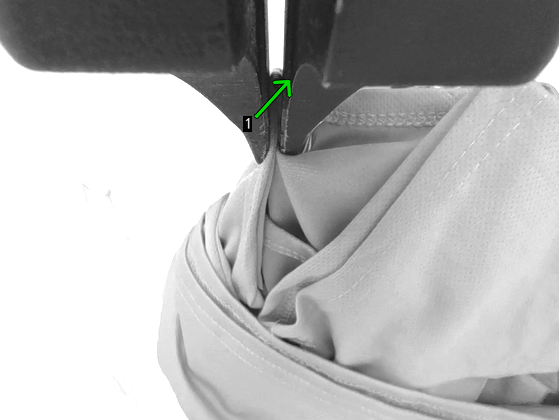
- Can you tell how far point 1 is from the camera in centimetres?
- 7.1 cm
